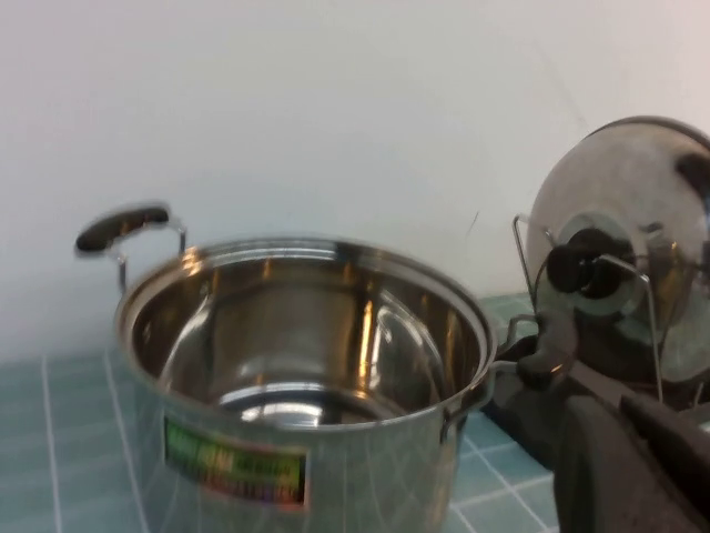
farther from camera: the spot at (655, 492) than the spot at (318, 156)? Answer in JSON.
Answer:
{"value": false}
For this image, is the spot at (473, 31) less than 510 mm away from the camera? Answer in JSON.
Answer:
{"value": false}
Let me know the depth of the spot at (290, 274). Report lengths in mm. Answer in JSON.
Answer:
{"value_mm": 552}
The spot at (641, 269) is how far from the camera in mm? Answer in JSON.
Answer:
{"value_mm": 515}
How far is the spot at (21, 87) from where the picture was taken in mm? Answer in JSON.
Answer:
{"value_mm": 511}
